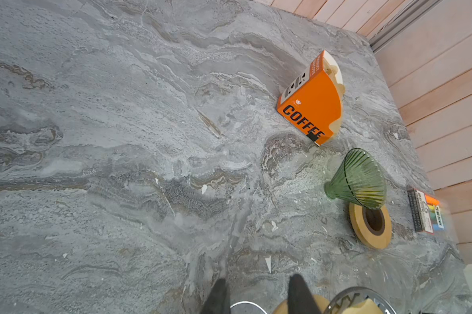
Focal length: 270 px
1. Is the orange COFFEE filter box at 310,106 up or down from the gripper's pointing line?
down
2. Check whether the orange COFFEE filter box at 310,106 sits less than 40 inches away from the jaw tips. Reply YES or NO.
YES
